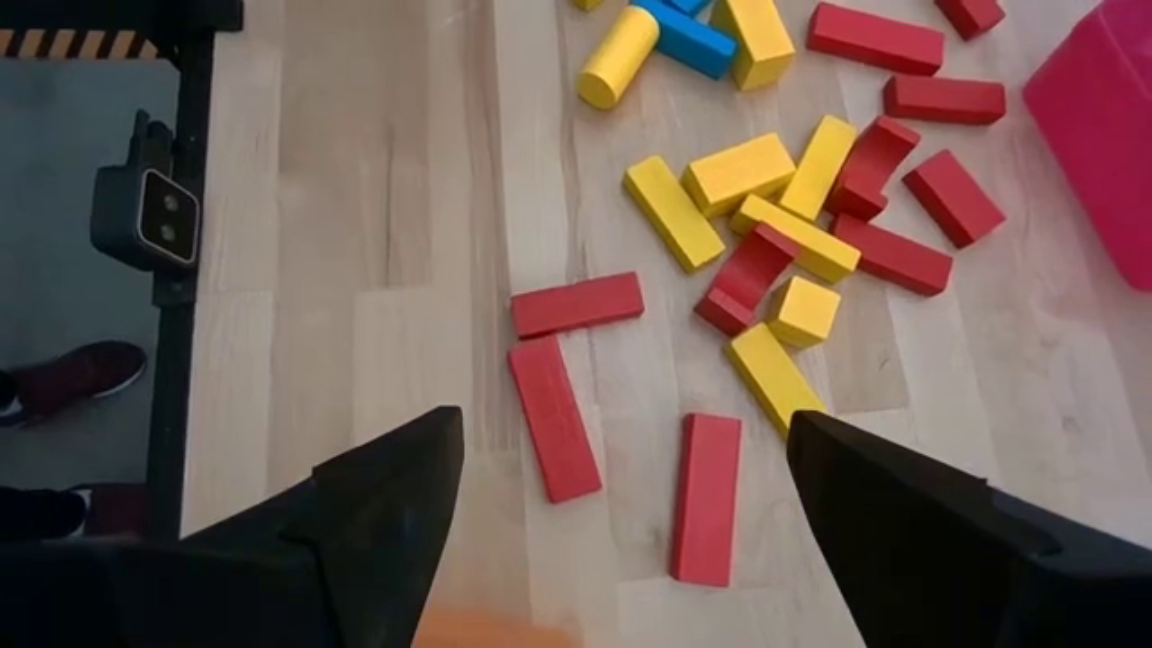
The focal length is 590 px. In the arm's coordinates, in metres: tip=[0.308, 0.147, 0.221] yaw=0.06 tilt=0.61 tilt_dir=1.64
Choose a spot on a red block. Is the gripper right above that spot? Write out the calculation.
Red block: pixel (569, 474)
Going straight down, the gripper lands at: (598, 458)
Error right in the image ≈ -0.016 m
Error up in the image ≈ -0.008 m
Image right, in the arm's axes = (cos(yaw), sin(yaw)) = (cos(0.06), sin(0.06)) = (0.998, 0.060)
Image up, in the arm's axes = (-sin(yaw), cos(yaw)) = (-0.060, 0.998)
Move = error right × image right + error up × image up = -0.016 × (0.998, 0.060) + (-0.008) × (-0.060, 0.998) = (-0.015, -0.009) m
New position = tip + move = (0.308, 0.147) + (-0.015, -0.009) = (0.293, 0.138) m
Distance to move = √((-0.015)² + (-0.009)²) = 0.017 m
Lined up (within 0.02 m)? 0.017 < 0.02, so yes
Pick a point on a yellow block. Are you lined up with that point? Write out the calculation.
Yellow block: pixel (681, 225)
Going straight down, the gripper lands at: (598, 458)
Error right in the image ≈ 0.050 m
Error up in the image ≈ 0.137 m
Image right, in the arm's axes = (cos(yaw), sin(yaw)) = (cos(0.06), sin(0.06)) = (0.998, 0.060)
Image up, in the arm's axes = (-sin(yaw), cos(yaw)) = (-0.060, 0.998)
Move = error right × image right + error up × image up = 0.050 × (0.998, 0.060) + 0.137 × (-0.060, 0.998) = (0.042, 0.140) m
New position = tip + move = (0.308, 0.147) + (0.042, 0.140) = (0.350, 0.287) m
Distance to move = √(0.042² + 0.140²) = 0.146 m
Lined up (within 0.02 m)? 0.146 ≥ 0.02, so no
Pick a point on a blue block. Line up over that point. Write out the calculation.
Blue block: pixel (693, 44)
Going straight down, the gripper lands at: (598, 458)
Error right in the image ≈ 0.063 m
Error up in the image ≈ 0.262 m
Image right, in the arm's axes = (cos(yaw), sin(yaw)) = (cos(0.06), sin(0.06)) = (0.998, 0.060)
Image up, in the arm's axes = (-sin(yaw), cos(yaw)) = (-0.060, 0.998)
Move = error right × image right + error up × image up = 0.063 × (0.998, 0.060) + 0.262 × (-0.060, 0.998) = (0.047, 0.265) m
New position = tip + move = (0.308, 0.147) + (0.047, 0.265) = (0.355, 0.412) m
Distance to move = √(0.047² + 0.265²) = 0.269 m
Lined up before the move (within 0.02 m)? 0.269 ≥ 0.02, so no
